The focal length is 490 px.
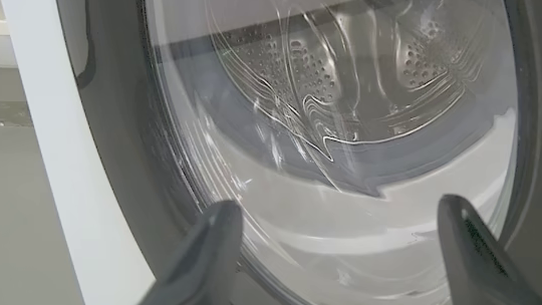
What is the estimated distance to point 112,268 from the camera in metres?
0.551

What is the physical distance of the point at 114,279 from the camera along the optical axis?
56.0 centimetres

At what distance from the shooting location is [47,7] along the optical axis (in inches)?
16.61

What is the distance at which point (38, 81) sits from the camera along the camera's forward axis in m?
0.460

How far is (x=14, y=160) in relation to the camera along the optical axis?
3.843ft

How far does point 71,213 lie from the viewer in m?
0.526

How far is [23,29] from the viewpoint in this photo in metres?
0.437
